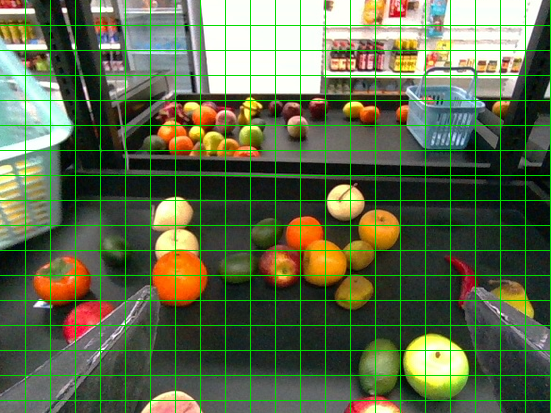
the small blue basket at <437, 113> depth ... 1365 mm.
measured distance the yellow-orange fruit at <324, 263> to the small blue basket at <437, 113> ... 950 mm.
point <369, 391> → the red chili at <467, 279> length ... 326 mm.
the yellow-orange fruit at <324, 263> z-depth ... 689 mm.
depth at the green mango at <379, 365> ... 513 mm.
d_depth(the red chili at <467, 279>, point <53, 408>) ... 644 mm.
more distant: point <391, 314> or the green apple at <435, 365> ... Point <391, 314>.
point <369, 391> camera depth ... 511 mm.
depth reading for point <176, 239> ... 741 mm.
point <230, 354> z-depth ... 586 mm.
